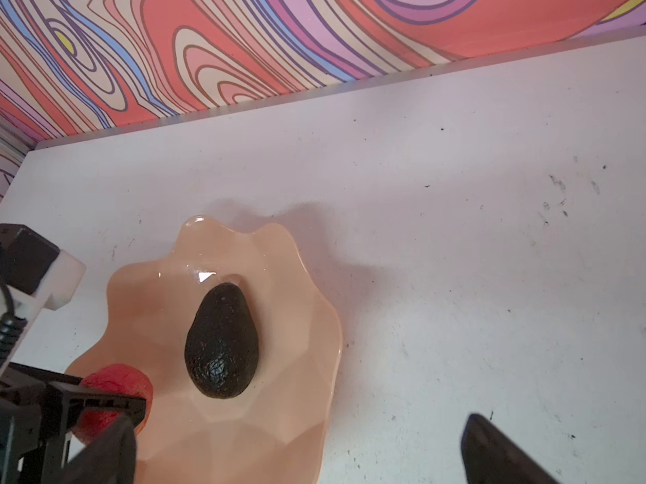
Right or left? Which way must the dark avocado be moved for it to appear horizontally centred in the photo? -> right
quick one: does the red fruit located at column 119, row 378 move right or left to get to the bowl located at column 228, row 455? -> right
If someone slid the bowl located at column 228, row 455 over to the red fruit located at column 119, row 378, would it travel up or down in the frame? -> up
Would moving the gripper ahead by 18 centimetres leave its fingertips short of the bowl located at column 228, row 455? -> no
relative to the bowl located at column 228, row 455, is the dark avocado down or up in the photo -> up
